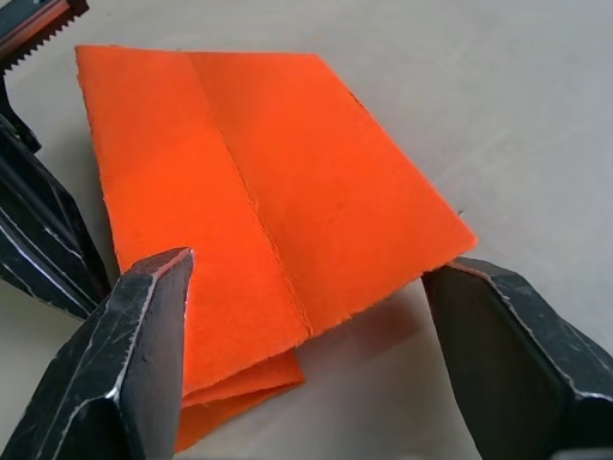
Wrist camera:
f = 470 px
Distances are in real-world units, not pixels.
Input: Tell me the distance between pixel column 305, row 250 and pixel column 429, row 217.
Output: 0.032 meters
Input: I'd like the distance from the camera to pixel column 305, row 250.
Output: 0.117 meters
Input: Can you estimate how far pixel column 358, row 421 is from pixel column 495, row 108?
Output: 0.093 meters
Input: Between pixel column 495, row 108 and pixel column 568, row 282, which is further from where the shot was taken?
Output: pixel column 495, row 108
